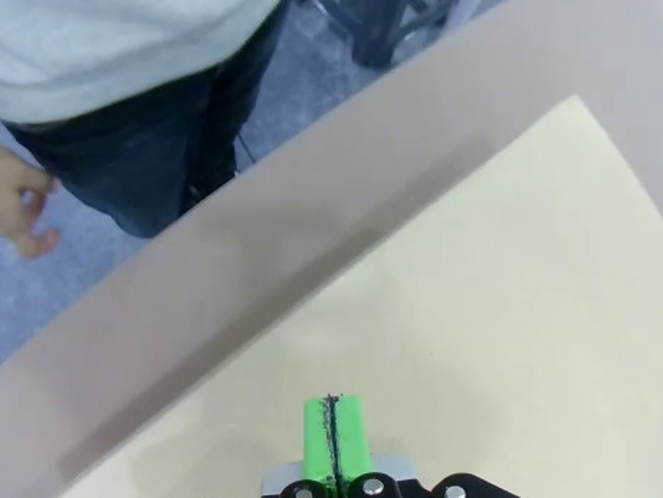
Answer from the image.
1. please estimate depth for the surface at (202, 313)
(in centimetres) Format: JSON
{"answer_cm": 29.8}
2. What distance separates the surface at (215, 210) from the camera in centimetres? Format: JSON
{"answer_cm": 30.6}
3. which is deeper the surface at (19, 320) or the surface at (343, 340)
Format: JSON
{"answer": "surface at (19, 320)"}
